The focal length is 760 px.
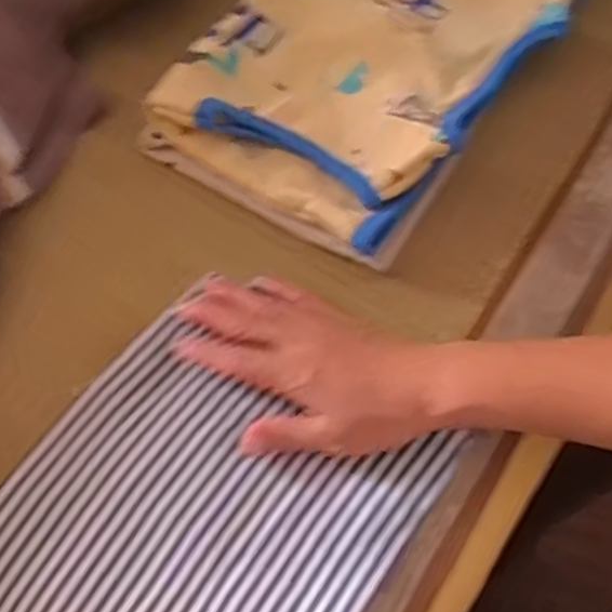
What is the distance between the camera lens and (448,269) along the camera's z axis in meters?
0.541

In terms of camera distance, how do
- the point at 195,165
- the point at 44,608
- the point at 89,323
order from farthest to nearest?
1. the point at 195,165
2. the point at 89,323
3. the point at 44,608

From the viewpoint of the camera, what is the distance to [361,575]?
1.417ft

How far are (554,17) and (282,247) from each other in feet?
0.887

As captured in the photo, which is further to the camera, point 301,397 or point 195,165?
point 195,165

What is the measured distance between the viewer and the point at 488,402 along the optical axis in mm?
433

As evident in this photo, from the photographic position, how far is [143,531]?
0.435m

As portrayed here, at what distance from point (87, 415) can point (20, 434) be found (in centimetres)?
4.4

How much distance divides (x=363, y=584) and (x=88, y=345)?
0.231 metres

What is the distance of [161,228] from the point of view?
530 mm

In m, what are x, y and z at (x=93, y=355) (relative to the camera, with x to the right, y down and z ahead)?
(-0.142, 0.033, 0.491)

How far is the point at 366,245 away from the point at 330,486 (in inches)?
6.40

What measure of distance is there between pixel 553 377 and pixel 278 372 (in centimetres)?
15.1

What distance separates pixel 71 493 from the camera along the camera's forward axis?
0.439 metres

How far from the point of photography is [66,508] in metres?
0.435

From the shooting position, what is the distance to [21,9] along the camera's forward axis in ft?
1.818

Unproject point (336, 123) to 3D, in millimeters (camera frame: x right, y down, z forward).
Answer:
(20, -133, 565)

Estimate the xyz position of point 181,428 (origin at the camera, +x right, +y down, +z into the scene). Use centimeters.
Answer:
(-7.8, 7.6, 45.8)

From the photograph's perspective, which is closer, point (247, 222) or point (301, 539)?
point (301, 539)

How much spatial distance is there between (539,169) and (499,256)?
7.8cm

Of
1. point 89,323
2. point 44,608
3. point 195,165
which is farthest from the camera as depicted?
point 195,165

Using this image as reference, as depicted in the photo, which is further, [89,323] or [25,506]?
[89,323]

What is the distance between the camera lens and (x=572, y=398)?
1.387 feet
